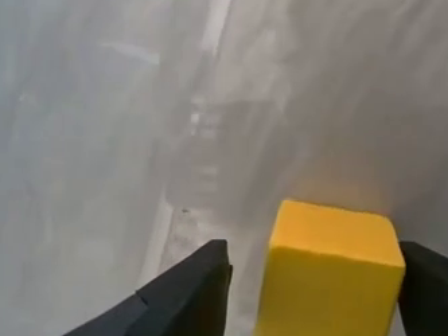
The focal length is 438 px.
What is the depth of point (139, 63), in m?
0.117
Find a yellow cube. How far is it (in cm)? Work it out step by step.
Pixel: (327, 284)
Opposite edges: (264, 278), (398, 299)
Size in the image = √((398 - 264)² + (299 - 278)²) = 136 px
True size ≈ 2.8 cm
Distance = focal length · true size / size in the image = 438 · 2.8 / 136 = 9.0 cm
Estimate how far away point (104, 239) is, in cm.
13.4
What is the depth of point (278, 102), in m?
0.115
